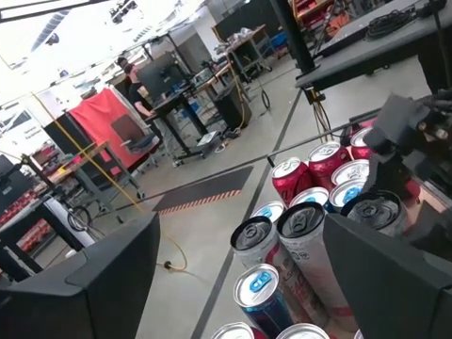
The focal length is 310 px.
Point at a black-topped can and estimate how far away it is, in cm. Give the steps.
Location: (376, 208)
Edge pixels: (353, 198), (407, 221)
Size in pixels = sqrt((407 - 353)^2 + (221 - 198)^2) = 59 px
True size ≈ 5.0 cm
Distance = focal length * true size / size in pixels = 310 * 5.0 / 59 = 26.3 cm
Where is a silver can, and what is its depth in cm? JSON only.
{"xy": [300, 225], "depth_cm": 31.4}
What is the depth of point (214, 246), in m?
2.40
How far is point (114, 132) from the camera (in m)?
5.07
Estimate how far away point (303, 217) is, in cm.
32.1
